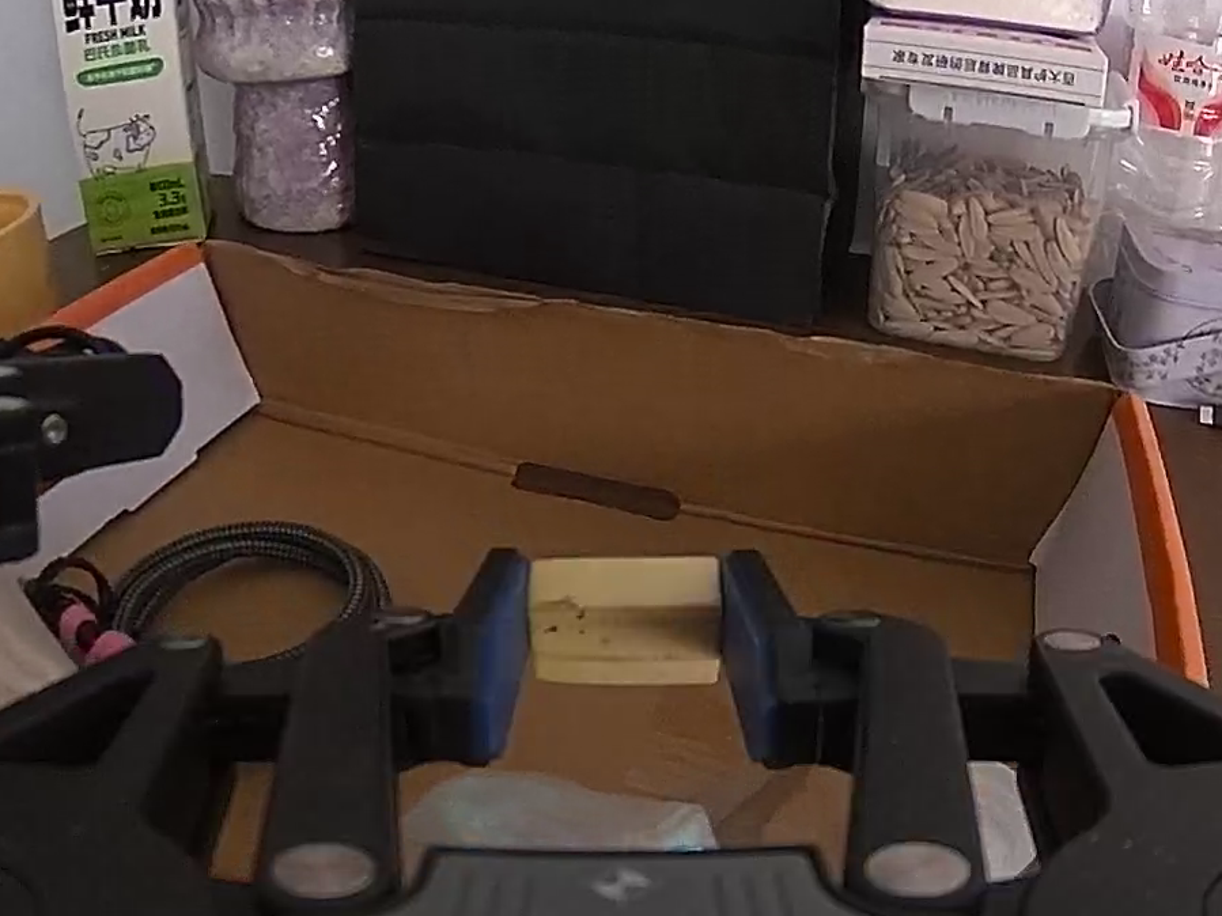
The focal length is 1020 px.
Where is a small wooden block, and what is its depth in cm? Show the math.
Location: (611, 621)
Edges: (624, 558), (625, 683)
Apparent span = √((625 - 624)² + (683 - 558)²) = 125 px
True span ≈ 1.8 cm
Distance = focal length · true span / apparent span = 1020 · 1.8 / 125 = 14.7 cm
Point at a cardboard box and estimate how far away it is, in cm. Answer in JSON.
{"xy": [415, 419], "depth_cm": 35.6}
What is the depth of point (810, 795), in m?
0.226
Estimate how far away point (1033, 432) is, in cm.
27.9
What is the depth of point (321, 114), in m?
0.545
